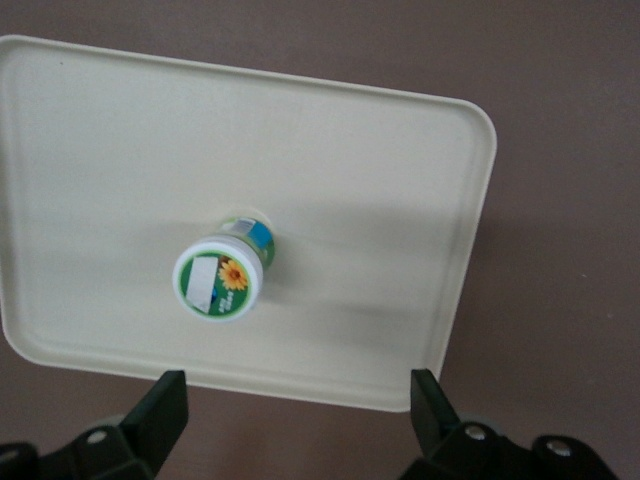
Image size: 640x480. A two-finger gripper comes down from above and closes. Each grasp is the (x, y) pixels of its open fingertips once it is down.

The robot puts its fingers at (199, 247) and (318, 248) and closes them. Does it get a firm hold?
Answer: No

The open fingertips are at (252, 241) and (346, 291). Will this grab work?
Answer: No

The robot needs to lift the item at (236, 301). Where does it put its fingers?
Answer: [[181, 235], [273, 299]]

